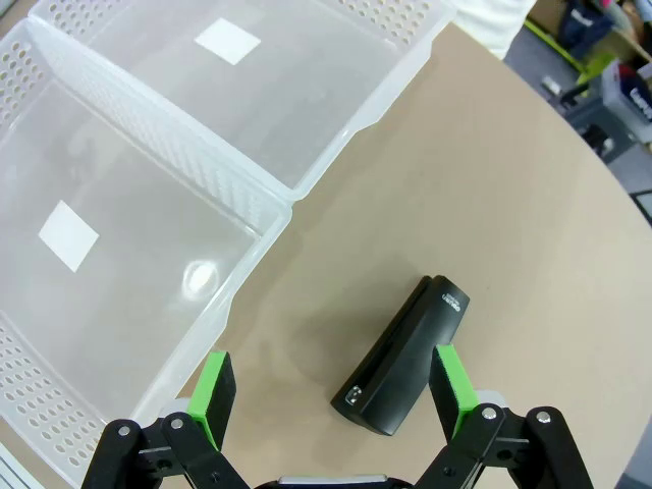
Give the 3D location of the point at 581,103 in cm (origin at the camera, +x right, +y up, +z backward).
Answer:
(98.7, 57.4, -111.8)

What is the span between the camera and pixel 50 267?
9.03 inches

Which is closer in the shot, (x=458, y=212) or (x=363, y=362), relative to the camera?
(x=363, y=362)

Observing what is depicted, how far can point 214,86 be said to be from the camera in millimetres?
270

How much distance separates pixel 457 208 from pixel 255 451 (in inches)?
9.66

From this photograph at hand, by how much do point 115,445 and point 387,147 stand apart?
27.0 cm

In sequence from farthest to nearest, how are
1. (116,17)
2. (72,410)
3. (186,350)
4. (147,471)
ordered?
1. (116,17)
2. (72,410)
3. (186,350)
4. (147,471)

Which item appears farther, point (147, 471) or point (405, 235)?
point (405, 235)

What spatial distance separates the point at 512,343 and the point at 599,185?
210mm

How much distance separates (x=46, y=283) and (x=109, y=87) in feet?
0.507

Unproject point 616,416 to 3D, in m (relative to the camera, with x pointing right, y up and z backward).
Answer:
(0.323, -0.184, -0.291)

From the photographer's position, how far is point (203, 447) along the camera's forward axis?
82 millimetres

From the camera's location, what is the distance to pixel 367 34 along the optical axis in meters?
0.300

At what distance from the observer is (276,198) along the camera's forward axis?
7.62 inches

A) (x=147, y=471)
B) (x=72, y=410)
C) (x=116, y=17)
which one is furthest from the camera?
(x=116, y=17)

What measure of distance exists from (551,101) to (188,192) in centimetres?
164.3

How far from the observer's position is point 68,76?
0.764 ft

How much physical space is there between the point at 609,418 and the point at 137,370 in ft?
1.503

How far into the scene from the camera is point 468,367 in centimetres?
27.1

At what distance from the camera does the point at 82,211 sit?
0.240m

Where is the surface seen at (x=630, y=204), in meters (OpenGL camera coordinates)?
(0.359, 0.056, -0.331)

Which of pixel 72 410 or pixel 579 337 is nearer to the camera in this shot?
pixel 72 410

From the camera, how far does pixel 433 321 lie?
0.230m
